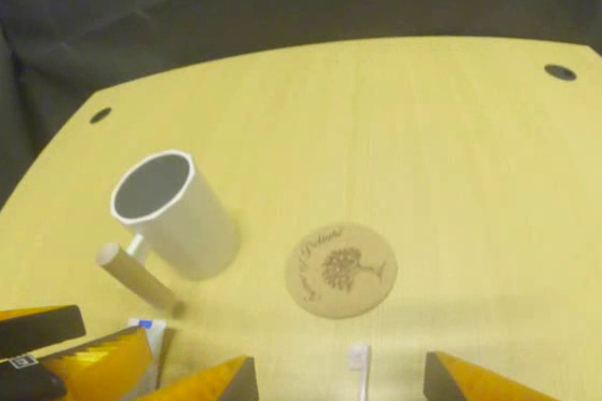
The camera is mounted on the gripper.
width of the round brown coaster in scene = 94mm
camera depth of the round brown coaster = 292mm
